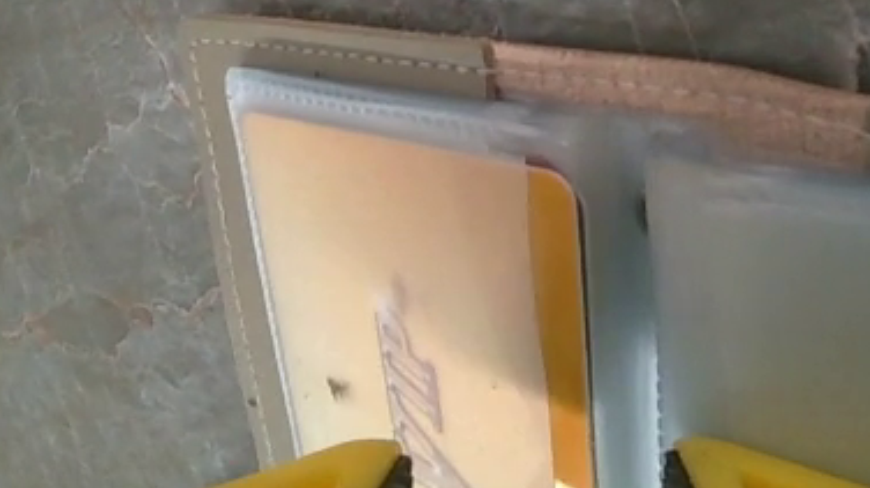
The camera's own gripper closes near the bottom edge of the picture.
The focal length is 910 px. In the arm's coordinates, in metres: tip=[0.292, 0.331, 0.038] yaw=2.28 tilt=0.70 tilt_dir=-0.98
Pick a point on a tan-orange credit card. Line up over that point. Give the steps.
Tan-orange credit card: at (424, 285)
Spot straight below the gripper: (583, 439)
Gap right in the image ≈ -0.024 m
Gap up in the image ≈ 0.011 m
Image right, in the arm's axes = (cos(yaw), sin(yaw)) = (cos(2.28), sin(2.28)) = (-0.651, 0.759)
Image up, in the arm's axes = (-sin(yaw), cos(yaw)) = (-0.759, -0.651)
Move = gap right × image right + gap up × image up = -0.024 × (-0.651, 0.759) + 0.011 × (-0.759, -0.651) = (0.007, -0.025) m
Target = tip + move = (0.292, 0.331) + (0.007, -0.025) = (0.299, 0.306) m
Length of the move = √(0.007² + (-0.025)²) = 0.026 m
Lined up before the move (within 0.02 m)? 0.026 ≥ 0.02, so no
